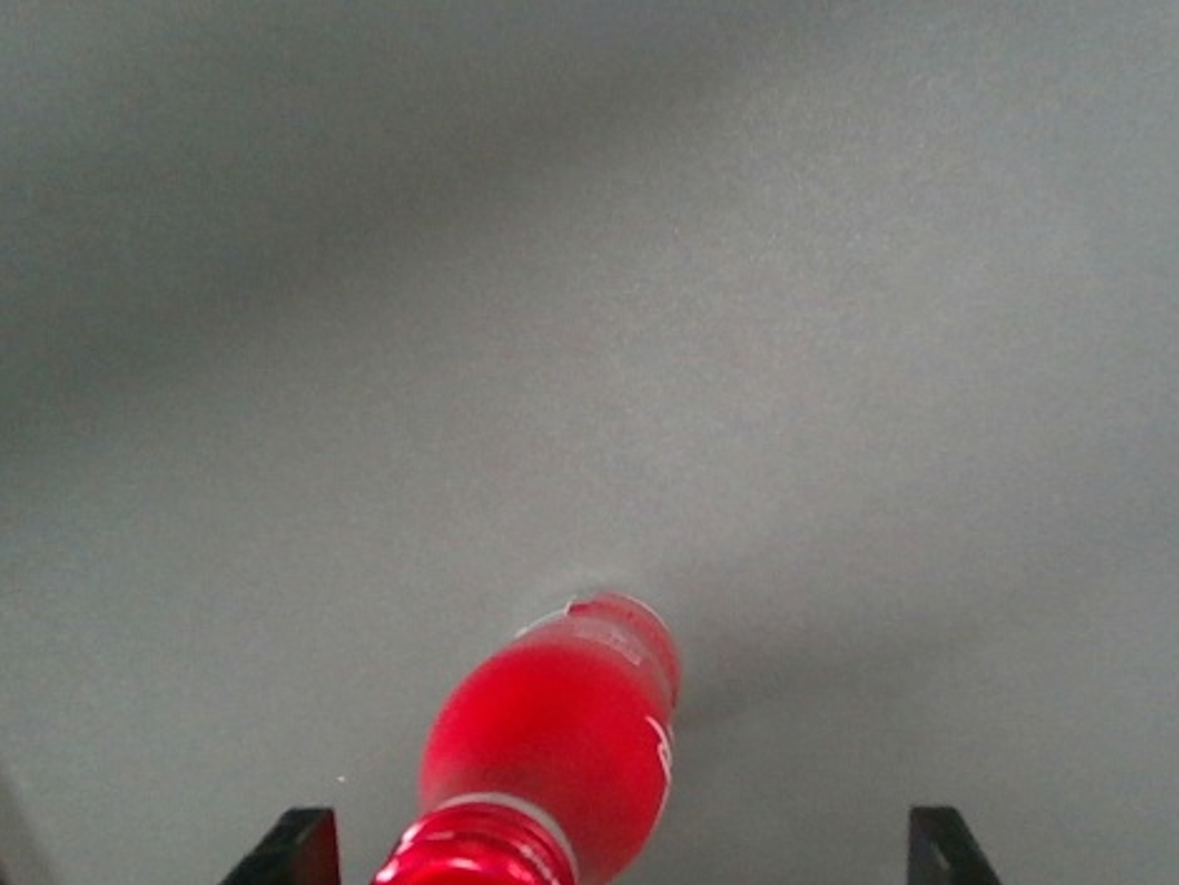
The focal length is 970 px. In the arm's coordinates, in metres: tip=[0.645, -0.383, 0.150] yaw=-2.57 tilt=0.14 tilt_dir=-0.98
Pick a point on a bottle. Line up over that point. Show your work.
Bottle: pixel (548, 760)
Going straight down, the gripper lands at: (615, 811)
Gap right in the image ≈ -0.011 m
Gap up in the image ≈ 0.008 m
Image right, in the arm's axes = (cos(yaw), sin(yaw)) = (cos(-2.57), sin(-2.57)) = (-0.841, -0.541)
Image up, in the arm's axes = (-sin(yaw), cos(yaw)) = (0.541, -0.841)
Move = gap right · image right + gap up · image up = -0.011 · (-0.841, -0.541) + 0.008 · (0.541, -0.841) = (0.014, -0.001) m
New position = tip + move = (0.645, -0.383) + (0.014, -0.001) = (0.659, -0.384) m
Distance to move = √(0.014² + (-0.001)²) = 0.014 m
Lined up to begin with (within 0.02 m)? 0.014 < 0.02, so yes
